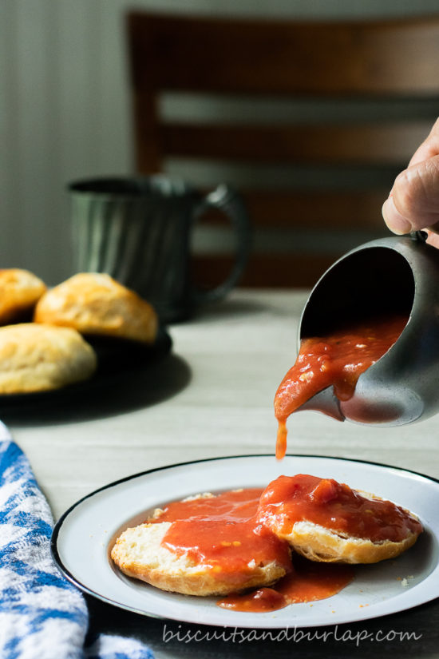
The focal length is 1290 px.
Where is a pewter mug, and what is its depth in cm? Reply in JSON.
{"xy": [152, 237], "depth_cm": 85.7}
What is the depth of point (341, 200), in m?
1.19
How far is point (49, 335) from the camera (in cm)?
70.1
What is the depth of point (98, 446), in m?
0.65
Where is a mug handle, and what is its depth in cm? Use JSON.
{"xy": [243, 235], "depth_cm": 91.0}
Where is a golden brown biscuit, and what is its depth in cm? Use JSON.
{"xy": [183, 568], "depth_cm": 50.4}
